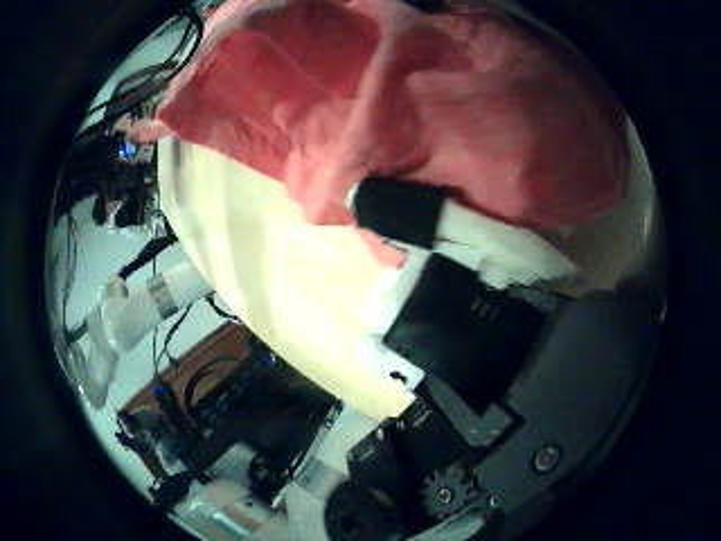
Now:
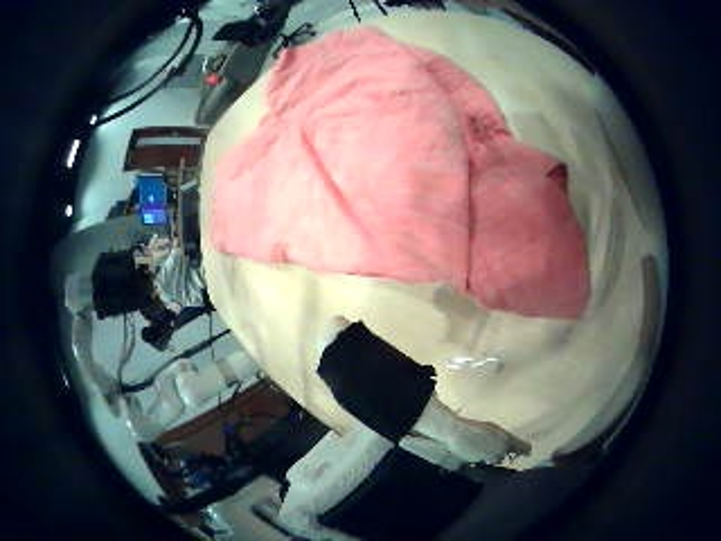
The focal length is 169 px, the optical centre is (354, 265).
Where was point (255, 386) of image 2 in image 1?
[227, 327]
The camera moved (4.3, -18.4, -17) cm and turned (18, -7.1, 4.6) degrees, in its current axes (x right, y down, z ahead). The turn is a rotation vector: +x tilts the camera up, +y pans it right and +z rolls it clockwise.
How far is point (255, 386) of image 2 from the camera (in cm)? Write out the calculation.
Match in image 1: (227, 327)
Lens distortion: too large to triangulate
Estimated depth ≈ 130.5 cm
